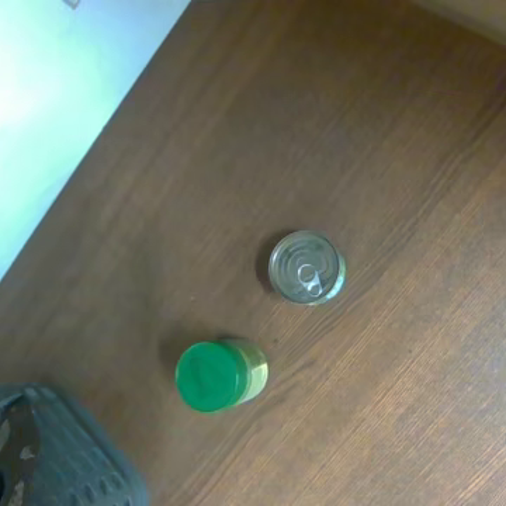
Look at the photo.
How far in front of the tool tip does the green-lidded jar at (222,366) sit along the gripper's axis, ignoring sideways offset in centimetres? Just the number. 26.9
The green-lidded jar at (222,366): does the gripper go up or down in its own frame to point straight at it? down
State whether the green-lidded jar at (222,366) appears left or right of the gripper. left
